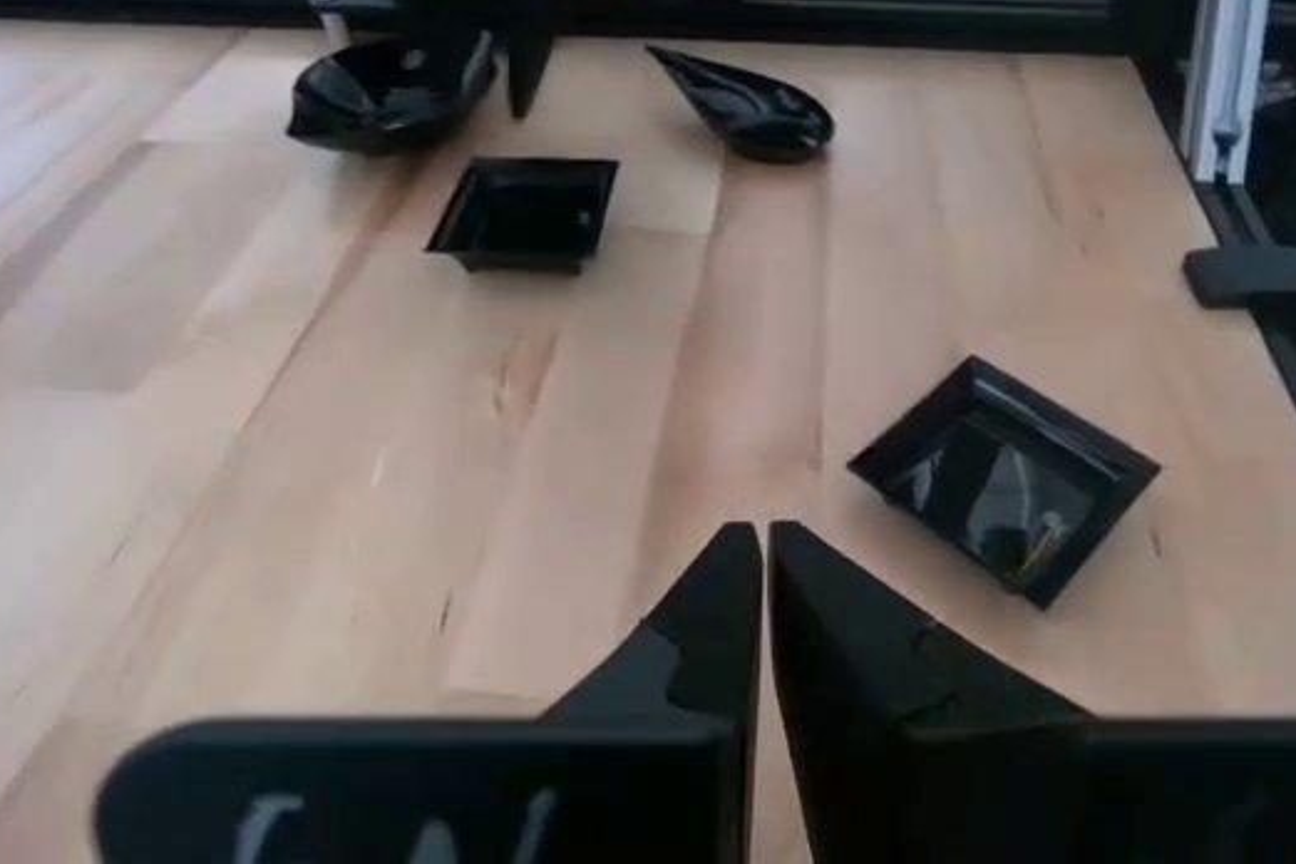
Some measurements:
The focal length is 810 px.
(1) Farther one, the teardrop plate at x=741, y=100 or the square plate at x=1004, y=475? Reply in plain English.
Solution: I think the teardrop plate.
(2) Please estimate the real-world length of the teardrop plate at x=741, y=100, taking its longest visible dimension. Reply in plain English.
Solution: I'd guess 0.075 m.
